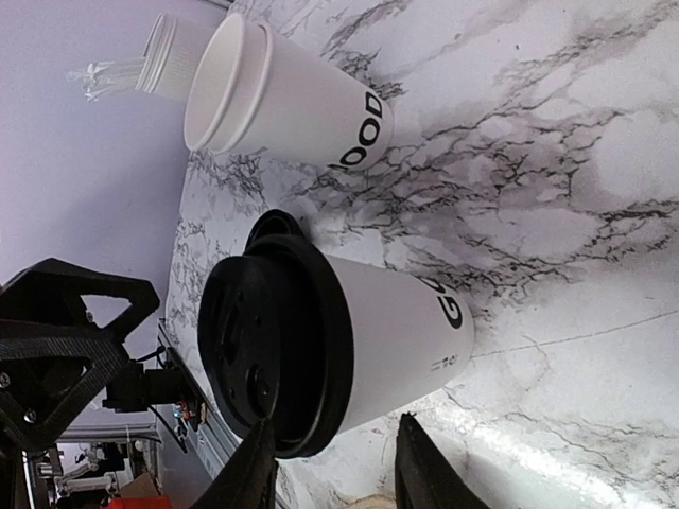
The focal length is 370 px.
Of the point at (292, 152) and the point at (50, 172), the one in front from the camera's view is the point at (292, 152).
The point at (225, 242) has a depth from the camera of 47 cm.
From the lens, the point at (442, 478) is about 6 cm away.
